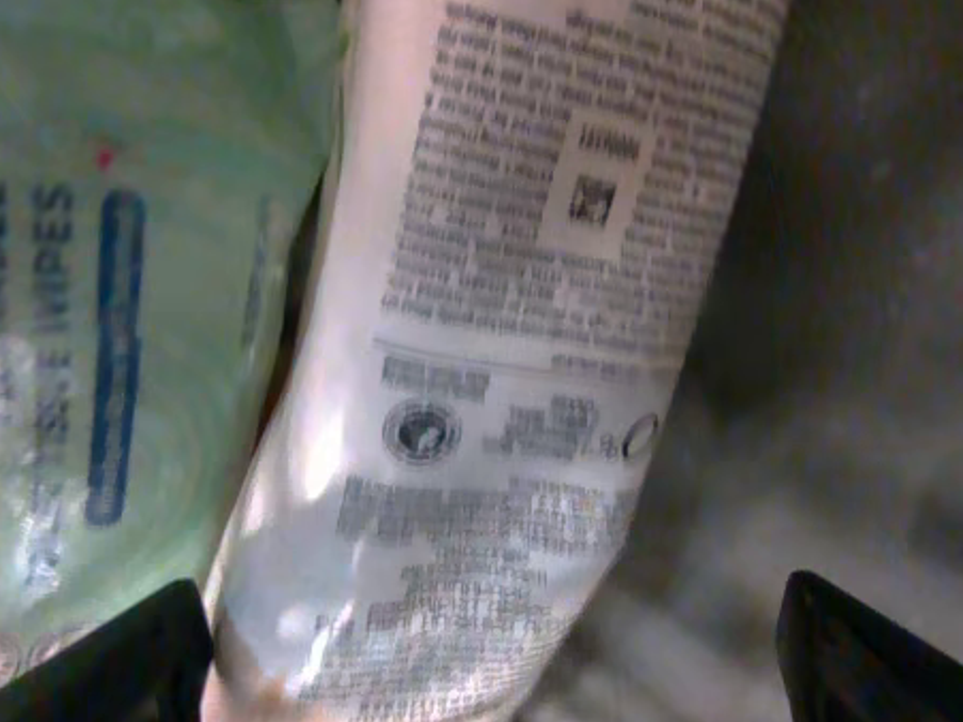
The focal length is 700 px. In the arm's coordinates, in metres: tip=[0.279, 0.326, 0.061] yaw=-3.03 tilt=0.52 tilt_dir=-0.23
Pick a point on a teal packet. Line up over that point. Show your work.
Teal packet: pixel (73, 129)
Going straight down, the gripper lands at: (492, 614)
Offset right in the picture ≈ -0.041 m
Offset up in the picture ≈ 0.063 m
Picture right, in the arm's axes = (cos(yaw), sin(yaw)) = (cos(-3.03), sin(-3.03)) = (-0.994, -0.111)
Picture up, in the arm's axes = (-sin(yaw), cos(yaw)) = (0.111, -0.994)
Move = offset right * picture right + offset up * picture up = -0.041 * (-0.994, -0.111) + 0.063 * (0.111, -0.994) = (0.048, -0.058) m
New position = tip + move = (0.279, 0.326) + (0.048, -0.058) = (0.327, 0.268) m
Distance to move = sqrt(0.048^2 + (-0.058)^2) = 0.075 m
Lined up already (within 0.02 m)? 0.075 >= 0.02, so no
